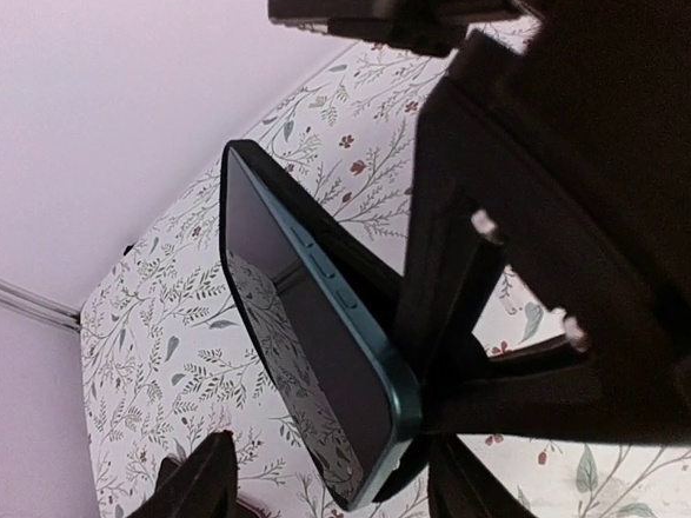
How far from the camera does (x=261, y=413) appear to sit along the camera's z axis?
320 millimetres

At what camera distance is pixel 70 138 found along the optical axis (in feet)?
1.329

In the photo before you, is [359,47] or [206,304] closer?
[206,304]

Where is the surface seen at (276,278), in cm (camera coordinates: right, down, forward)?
(-2.3, 0.7, 13.4)

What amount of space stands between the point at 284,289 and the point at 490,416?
0.077 metres

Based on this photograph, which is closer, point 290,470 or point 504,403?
point 504,403

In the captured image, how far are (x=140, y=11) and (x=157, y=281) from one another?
0.328 meters

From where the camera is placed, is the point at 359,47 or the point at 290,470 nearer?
the point at 290,470

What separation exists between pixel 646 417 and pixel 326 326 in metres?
0.077

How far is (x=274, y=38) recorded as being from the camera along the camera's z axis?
436 mm

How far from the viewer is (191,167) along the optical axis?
51.8 cm

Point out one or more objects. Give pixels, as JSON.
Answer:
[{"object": "teal side band", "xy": [334, 284]}]

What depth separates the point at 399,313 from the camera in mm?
85

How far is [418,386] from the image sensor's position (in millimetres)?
84

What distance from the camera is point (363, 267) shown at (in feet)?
0.353

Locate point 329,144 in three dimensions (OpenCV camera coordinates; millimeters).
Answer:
(-17, -119, 405)

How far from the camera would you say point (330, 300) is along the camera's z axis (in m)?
0.099

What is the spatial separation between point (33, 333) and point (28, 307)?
45mm
